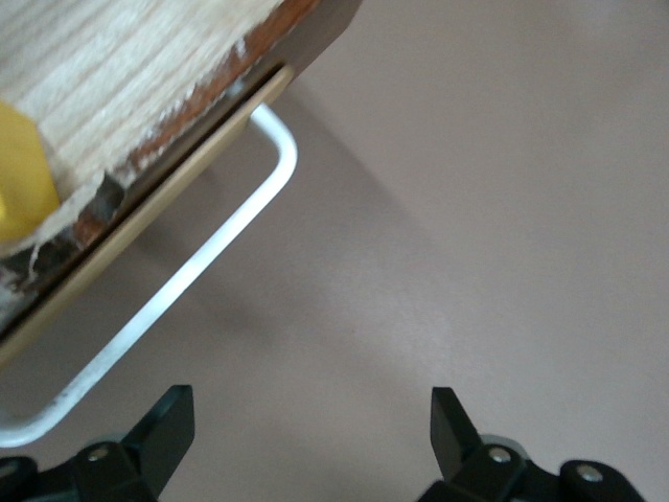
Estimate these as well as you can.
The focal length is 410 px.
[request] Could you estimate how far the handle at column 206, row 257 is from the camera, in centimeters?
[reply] 16.3 cm
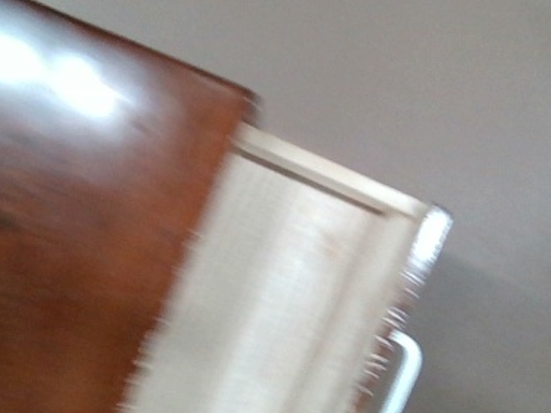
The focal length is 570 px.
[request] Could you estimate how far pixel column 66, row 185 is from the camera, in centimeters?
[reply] 30.5 cm
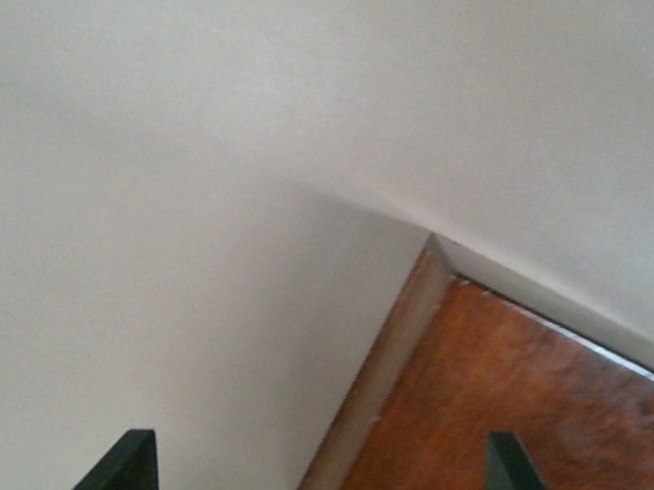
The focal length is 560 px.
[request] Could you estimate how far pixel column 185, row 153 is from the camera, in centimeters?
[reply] 58.4 cm
